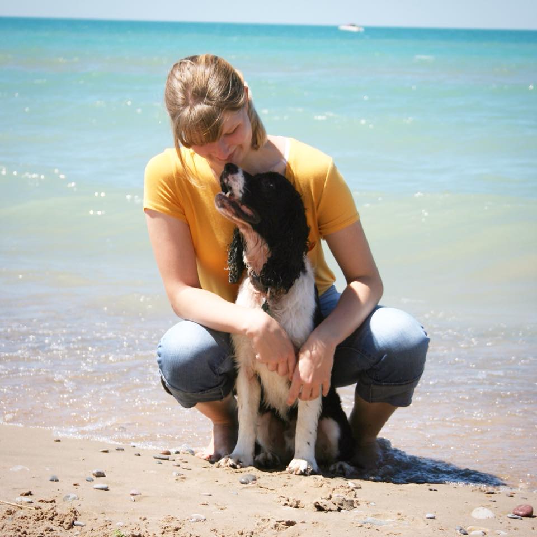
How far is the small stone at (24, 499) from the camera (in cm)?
250.4
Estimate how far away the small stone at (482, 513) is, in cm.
272.3
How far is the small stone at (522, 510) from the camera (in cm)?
276.8
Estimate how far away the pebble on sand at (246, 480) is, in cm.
296.7
